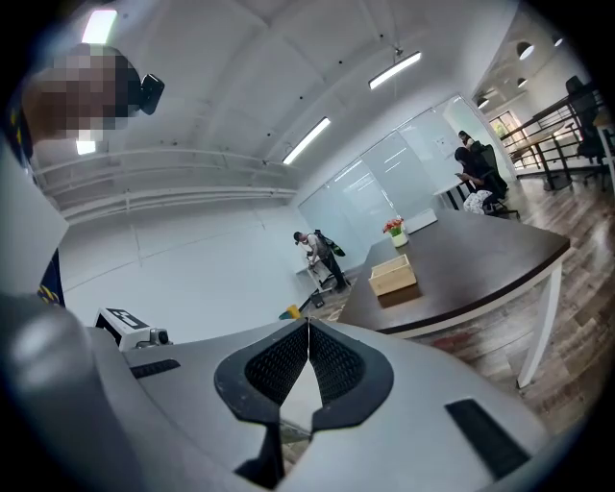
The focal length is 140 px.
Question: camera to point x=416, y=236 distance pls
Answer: 86.1 cm

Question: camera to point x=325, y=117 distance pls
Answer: 197.6 cm

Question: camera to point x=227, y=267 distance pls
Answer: 228.9 cm

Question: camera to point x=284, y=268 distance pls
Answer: 313.0 cm

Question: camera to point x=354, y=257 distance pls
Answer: 371.4 cm

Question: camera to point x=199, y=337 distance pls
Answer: 154.1 cm

